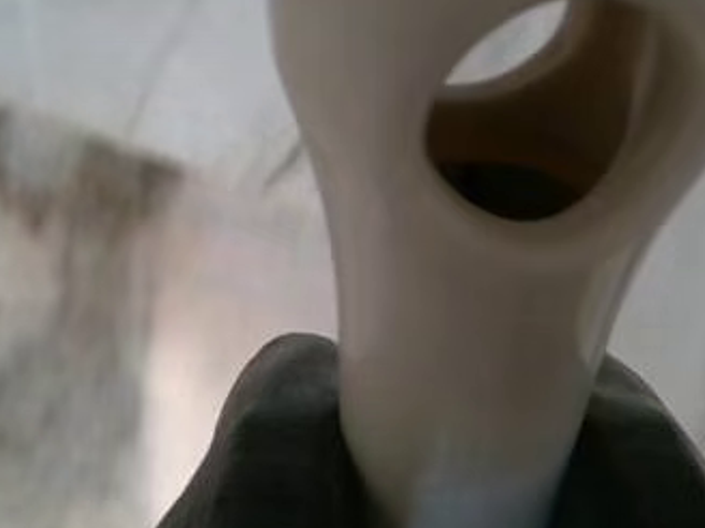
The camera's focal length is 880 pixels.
**Question:** Camera distance of the point at [476, 458]? (in centimetres) Number only.
**Answer:** 6.8

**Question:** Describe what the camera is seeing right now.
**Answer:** A smooth, pale plastic-looking piece with a rounded opening fills the middle and right of the view, very close to the camera. Two dark rounded shapes, probably the gripper's fingers, sit on either side of its lower part. The background is a blurry light surface with a brownish-grey patch on the left.

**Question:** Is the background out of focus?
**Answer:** Yes, the background is blurry.

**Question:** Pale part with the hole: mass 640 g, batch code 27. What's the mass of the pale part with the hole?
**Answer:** 640 g

**Question:** When you look at this photo, can you tell me which of the two, the spot at pixel [130, 11] or the spot at pixel [637, 441], is positioned farther away from the camera that took it?
**Answer:** spot at pixel [130, 11]

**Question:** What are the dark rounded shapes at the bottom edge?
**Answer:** Probably the gripper's fingers

**Question:** Depth to the spot at pixel [84, 258], please. (in centimetres) Number only.
**Answer:** 67.6

